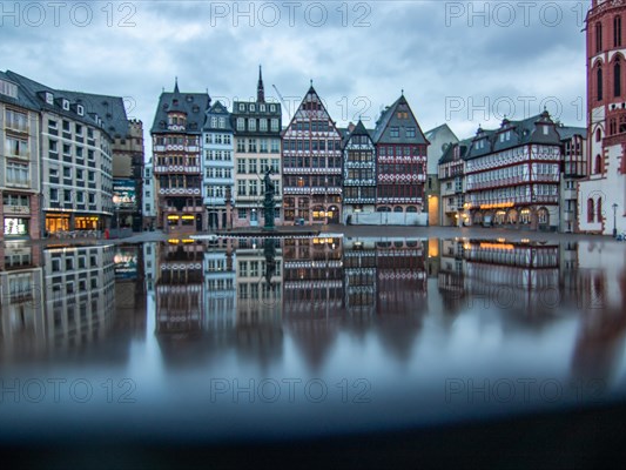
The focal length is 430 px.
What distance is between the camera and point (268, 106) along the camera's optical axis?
59.6 metres

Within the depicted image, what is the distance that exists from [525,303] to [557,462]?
4.74m

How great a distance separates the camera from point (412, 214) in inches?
2330

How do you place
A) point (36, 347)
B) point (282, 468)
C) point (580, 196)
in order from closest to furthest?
point (282, 468), point (36, 347), point (580, 196)

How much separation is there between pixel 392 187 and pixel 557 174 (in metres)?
20.9

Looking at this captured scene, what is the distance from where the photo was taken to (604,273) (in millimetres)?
11495

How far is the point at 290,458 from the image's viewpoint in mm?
3120

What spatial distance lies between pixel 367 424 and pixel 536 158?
192ft

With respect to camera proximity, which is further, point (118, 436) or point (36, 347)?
point (36, 347)

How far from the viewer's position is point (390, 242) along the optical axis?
2426 centimetres

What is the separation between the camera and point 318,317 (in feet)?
21.0

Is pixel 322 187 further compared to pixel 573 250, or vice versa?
pixel 322 187

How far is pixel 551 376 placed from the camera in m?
4.26

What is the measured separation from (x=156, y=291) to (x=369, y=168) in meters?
53.4

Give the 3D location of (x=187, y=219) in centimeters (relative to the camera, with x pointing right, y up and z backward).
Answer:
(-1675, 213, -5810)

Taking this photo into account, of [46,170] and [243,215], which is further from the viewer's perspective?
[243,215]

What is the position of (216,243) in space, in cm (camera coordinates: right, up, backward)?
(-542, -49, -2450)

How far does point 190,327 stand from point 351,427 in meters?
3.26

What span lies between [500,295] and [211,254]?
1195cm

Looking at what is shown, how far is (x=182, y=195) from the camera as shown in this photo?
2270 inches

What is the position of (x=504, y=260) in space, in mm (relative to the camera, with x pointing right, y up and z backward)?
(6725, -883, -14960)

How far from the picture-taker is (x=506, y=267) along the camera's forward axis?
12.9 metres

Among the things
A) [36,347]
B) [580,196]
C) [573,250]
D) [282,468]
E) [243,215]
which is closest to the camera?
[282,468]
